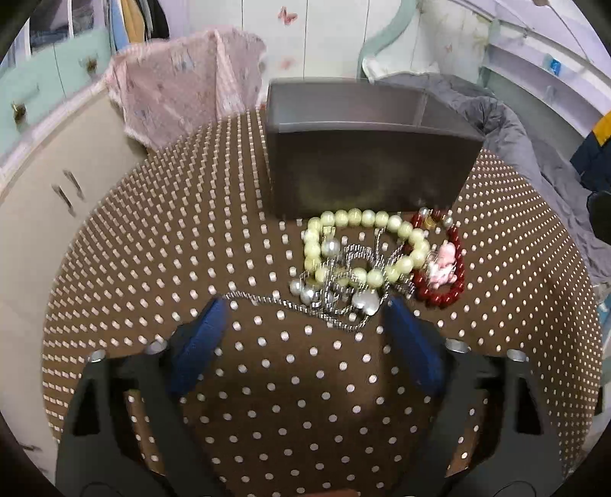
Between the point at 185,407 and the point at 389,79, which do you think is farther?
the point at 389,79

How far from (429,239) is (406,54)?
1.763 meters

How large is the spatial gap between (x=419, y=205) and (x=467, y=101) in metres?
1.119

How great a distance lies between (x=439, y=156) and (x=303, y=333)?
0.128 metres

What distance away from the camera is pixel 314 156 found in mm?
117

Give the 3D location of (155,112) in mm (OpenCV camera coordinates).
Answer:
(-602, -493, 700)

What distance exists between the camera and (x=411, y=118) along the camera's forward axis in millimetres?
191

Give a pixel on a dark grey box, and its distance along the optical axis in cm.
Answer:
(363, 168), 12.7 cm

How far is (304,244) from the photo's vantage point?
144 mm

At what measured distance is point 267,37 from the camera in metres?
1.062

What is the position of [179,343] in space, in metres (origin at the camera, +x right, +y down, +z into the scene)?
(-0.045, 0.038, 0.069)

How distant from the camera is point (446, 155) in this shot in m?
0.122

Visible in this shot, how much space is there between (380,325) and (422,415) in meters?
0.055

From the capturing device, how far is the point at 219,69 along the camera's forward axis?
0.622 m

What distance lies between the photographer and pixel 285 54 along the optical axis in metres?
1.174

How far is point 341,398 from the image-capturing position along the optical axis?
0.089m

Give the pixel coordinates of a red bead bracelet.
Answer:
(455,283)

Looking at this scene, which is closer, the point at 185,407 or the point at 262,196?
the point at 185,407

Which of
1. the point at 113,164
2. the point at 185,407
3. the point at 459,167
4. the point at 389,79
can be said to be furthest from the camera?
the point at 389,79

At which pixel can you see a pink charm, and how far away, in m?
[443, 264], 0.123 m

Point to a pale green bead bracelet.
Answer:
[364, 222]
